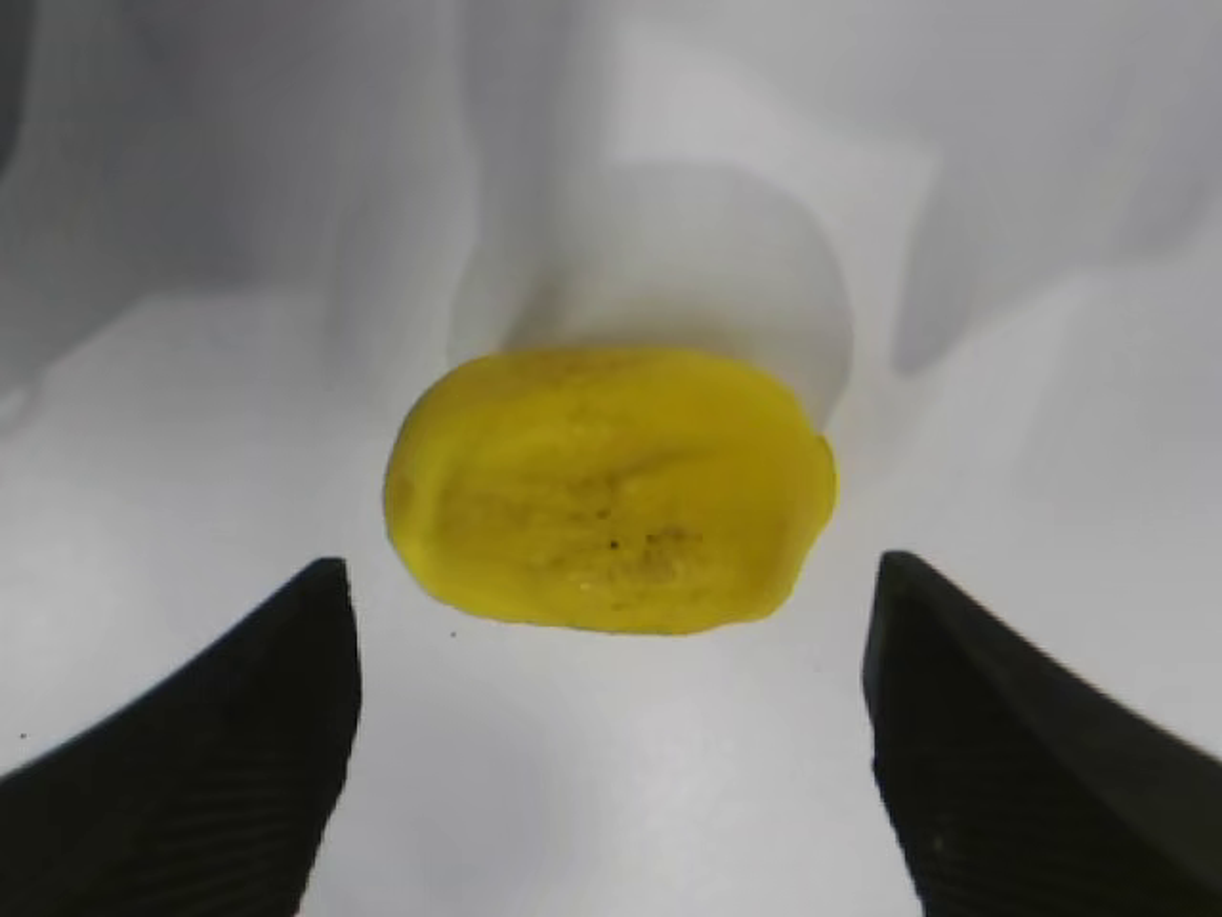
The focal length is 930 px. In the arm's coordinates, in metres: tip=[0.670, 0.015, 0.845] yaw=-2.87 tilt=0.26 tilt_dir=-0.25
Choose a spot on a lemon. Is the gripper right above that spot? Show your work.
Lemon: at (611, 486)
Where the gripper would land: (616, 596)
Gap right in the image ≈ -0.002 m
Gap up in the image ≈ 0.015 m
Image right, in the arm's axes = (cos(yaw), sin(yaw)) = (cos(-2.87), sin(-2.87)) = (-0.963, -0.268)
Image up, in the arm's axes = (-sin(yaw), cos(yaw)) = (0.268, -0.963)
Move = gap right · image right + gap up · image up = -0.002 · (-0.963, -0.268) + 0.015 · (0.268, -0.963) = (0.006, -0.014) m
Goal = tip + move = (0.670, 0.015) + (0.006, -0.014) = (0.676, 0.001) m
Distance to move = √(0.006² + (-0.014)²) = 0.015 m
Lined up (within 0.02 m)? 0.015 < 0.02, so yes
